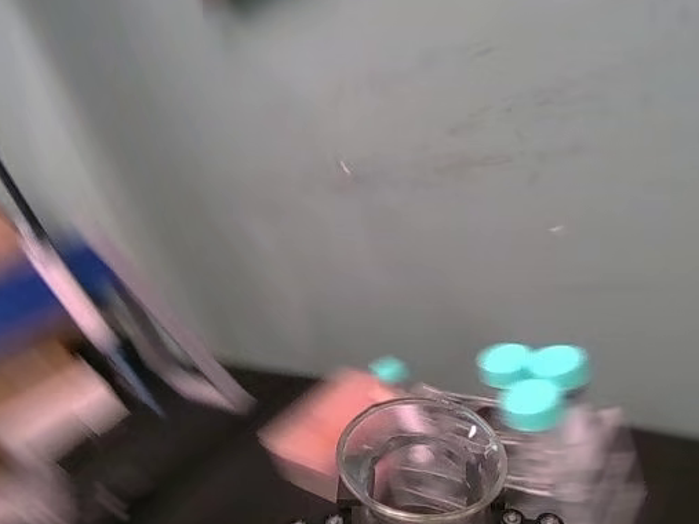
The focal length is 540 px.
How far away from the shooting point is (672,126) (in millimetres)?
546

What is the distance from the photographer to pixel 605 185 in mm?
619

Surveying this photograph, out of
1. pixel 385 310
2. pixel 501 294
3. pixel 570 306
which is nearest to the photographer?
pixel 570 306

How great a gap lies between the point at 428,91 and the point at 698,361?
484 millimetres

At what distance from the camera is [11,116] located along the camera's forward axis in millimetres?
1629

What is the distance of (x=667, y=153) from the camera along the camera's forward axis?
1.839 feet

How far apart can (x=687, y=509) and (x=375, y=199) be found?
2.027 ft

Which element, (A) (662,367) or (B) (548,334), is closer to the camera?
(A) (662,367)

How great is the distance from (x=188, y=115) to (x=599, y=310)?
820 mm

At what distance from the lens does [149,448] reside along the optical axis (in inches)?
26.38

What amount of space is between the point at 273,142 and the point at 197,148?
23.1cm

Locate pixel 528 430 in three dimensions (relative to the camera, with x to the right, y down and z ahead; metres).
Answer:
(0.102, 0.096, 0.299)

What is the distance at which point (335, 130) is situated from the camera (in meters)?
0.847

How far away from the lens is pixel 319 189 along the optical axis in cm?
93.5

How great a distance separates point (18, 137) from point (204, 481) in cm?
151.2

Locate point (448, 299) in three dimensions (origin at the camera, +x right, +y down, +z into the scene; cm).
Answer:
(16.0, 6.1, 86.7)

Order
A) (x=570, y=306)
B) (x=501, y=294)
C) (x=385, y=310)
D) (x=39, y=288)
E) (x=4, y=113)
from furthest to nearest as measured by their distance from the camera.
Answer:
1. (x=4, y=113)
2. (x=385, y=310)
3. (x=501, y=294)
4. (x=570, y=306)
5. (x=39, y=288)

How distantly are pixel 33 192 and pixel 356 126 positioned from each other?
1.440 meters

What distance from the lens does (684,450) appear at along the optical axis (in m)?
0.371

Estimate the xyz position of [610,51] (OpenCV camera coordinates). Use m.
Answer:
(0.269, -0.217, 0.553)

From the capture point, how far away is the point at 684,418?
0.691 metres

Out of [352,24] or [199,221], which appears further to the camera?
[199,221]

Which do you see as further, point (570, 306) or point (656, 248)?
point (570, 306)
